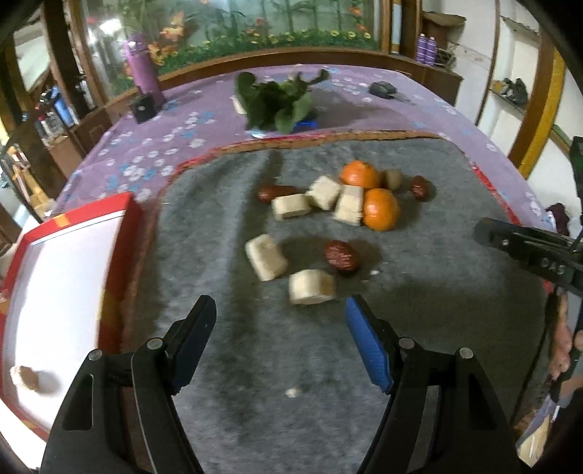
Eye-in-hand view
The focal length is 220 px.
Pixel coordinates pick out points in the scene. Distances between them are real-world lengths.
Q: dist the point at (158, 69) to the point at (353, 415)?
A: I'd say 59.5 inches.
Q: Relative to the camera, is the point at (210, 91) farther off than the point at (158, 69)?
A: no
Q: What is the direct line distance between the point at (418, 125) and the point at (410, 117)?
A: They're about 1.1 inches apart.
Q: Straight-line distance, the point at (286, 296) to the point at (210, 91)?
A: roughly 20.7 inches
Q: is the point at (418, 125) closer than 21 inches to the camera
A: yes
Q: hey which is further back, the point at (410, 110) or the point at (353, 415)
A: The point at (410, 110) is further.
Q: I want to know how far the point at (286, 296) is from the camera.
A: Estimated at 5.7 inches.
